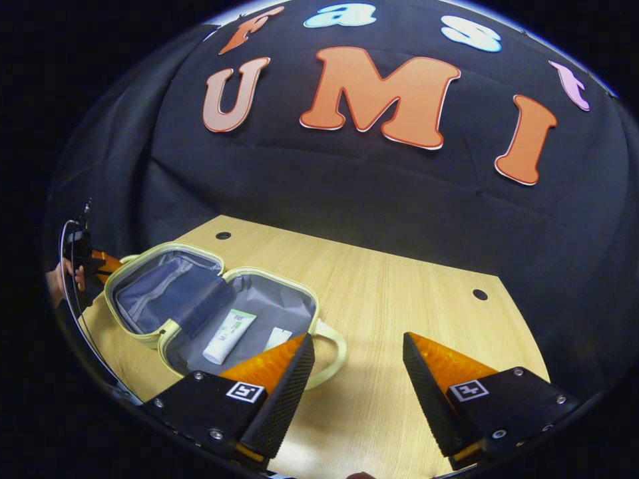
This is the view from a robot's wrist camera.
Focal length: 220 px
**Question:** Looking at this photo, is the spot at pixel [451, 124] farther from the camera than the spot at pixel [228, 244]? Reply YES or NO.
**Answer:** NO

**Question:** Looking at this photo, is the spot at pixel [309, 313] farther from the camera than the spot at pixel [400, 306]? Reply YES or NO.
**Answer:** NO

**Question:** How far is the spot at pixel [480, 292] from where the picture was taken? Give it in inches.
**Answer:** 20.3

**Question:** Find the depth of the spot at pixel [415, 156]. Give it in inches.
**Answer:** 18.3

